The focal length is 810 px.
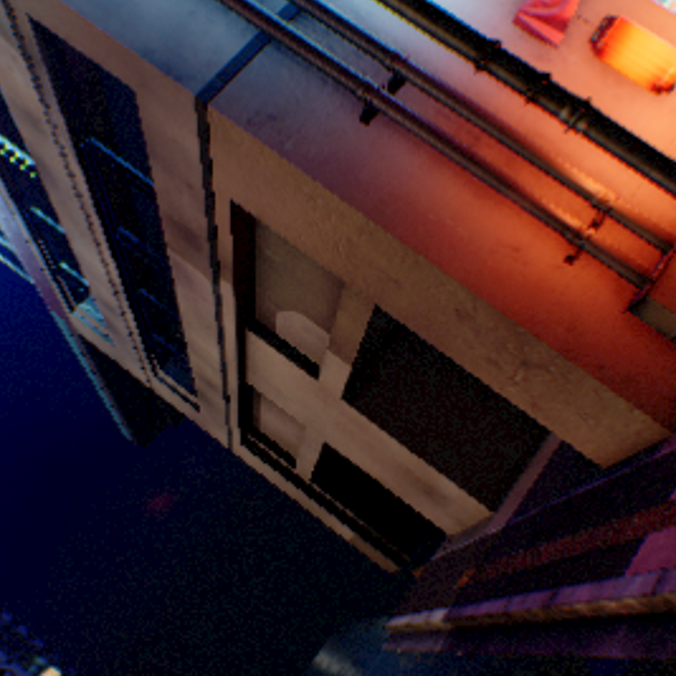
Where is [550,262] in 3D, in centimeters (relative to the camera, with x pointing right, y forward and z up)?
(213, 823, 75)

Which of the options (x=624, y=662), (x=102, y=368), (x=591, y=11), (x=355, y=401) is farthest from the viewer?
(x=102, y=368)

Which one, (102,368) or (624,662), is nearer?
(624,662)

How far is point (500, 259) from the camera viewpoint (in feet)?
26.9

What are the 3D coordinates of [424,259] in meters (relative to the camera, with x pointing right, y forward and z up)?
(0.85, 8.11, 0.76)

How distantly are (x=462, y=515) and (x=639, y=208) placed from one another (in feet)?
26.2

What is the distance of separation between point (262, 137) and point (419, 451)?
7.25 m

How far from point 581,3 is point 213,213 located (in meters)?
5.02

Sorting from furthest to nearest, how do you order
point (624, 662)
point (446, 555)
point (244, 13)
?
point (446, 555), point (244, 13), point (624, 662)

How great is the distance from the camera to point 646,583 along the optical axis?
18.9 ft

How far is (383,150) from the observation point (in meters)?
8.50

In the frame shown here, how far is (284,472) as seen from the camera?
851 inches

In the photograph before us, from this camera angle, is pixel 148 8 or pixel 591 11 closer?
pixel 148 8

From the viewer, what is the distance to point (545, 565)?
8504 millimetres

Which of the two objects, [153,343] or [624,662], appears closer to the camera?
[624,662]

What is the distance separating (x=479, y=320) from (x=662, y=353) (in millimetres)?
1780

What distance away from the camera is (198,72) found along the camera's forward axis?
8.61 m

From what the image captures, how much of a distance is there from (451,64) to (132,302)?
414 inches

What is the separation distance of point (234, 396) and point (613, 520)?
1153cm

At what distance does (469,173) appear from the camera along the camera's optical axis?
8204 millimetres

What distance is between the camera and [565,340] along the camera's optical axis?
795cm

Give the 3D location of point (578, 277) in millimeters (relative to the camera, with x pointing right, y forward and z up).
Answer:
(2401, 8212, 592)

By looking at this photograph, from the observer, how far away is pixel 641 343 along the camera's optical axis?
8.02 metres
